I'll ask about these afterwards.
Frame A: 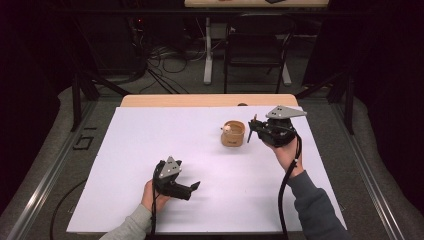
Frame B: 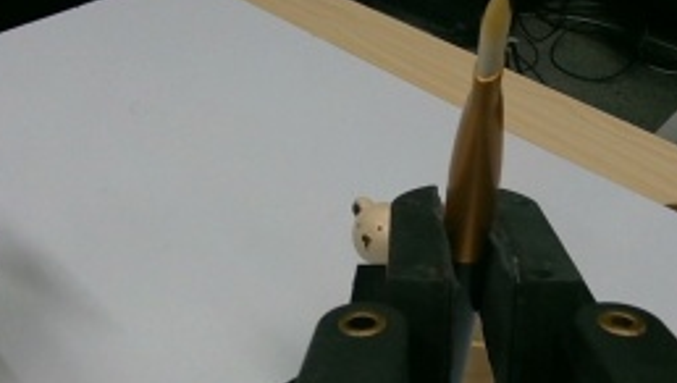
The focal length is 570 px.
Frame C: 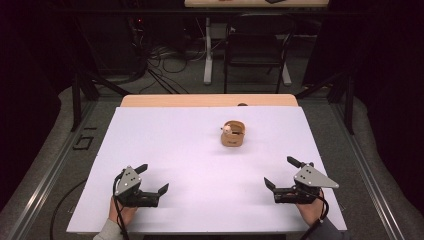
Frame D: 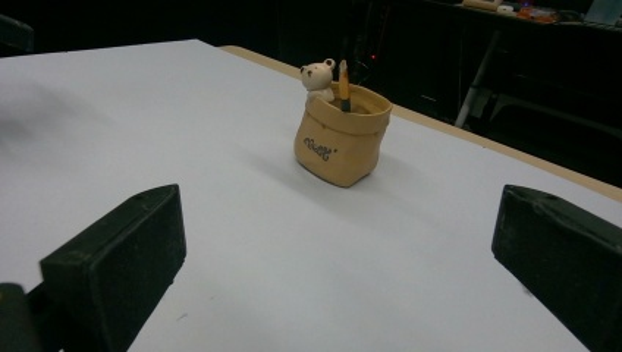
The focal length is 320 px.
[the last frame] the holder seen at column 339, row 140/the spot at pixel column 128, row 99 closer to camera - The holder seen at column 339, row 140.
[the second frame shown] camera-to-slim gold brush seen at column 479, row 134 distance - 8.3 cm.
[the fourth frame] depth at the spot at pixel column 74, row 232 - 22.5 cm.
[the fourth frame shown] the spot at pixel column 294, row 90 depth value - 50.4 cm.
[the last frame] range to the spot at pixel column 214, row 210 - 26.0 cm.
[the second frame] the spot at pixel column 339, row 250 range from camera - 34.0 cm.
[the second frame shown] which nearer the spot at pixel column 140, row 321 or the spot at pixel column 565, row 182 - The spot at pixel column 140, row 321.
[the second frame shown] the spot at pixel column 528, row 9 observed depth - 187.6 cm.
